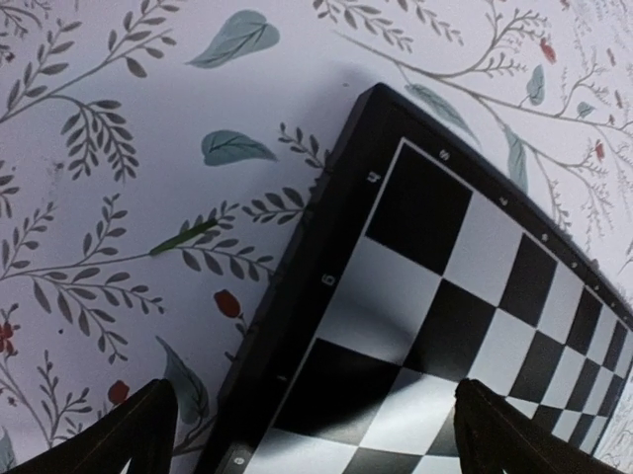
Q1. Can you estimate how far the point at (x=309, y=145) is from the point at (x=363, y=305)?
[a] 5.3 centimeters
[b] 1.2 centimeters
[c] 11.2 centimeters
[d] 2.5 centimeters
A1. [a]

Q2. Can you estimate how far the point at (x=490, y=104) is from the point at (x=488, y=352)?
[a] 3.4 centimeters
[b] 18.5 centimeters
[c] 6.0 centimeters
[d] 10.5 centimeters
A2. [d]

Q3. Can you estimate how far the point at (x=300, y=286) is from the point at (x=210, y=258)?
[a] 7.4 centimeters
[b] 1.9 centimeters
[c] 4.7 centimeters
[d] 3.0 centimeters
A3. [d]

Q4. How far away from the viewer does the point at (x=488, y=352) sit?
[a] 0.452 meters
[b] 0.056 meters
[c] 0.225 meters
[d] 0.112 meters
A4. [d]

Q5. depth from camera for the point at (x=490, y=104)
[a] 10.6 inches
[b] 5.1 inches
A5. [b]

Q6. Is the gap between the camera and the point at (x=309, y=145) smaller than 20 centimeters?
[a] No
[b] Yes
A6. [b]

